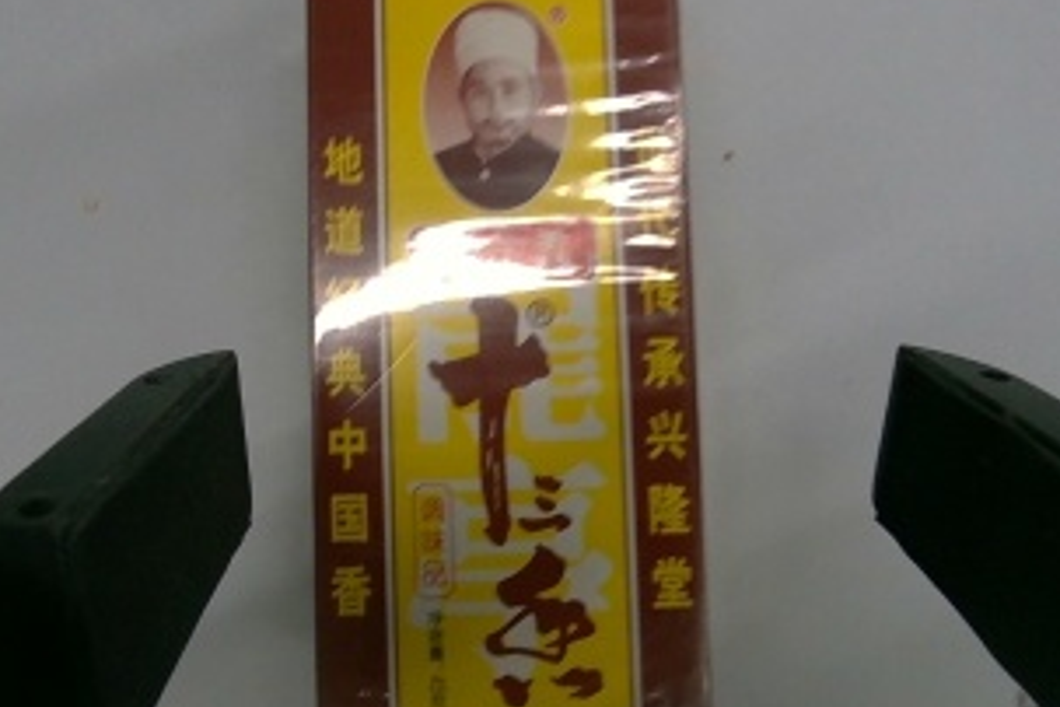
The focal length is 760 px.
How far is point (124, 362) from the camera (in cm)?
14.2
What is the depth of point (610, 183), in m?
0.117
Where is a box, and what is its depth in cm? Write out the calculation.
Position in the image: (512, 582)
Edge pixels: (317, 336), (691, 323)
Size in the image = √((691 - 317)² + (336 - 323)²) = 374 px
Actual size ≈ 5.7 cm
Distance = focal length × actual size / size in the image = 760 × 5.7 / 374 = 11.6 cm
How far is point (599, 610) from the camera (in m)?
0.113
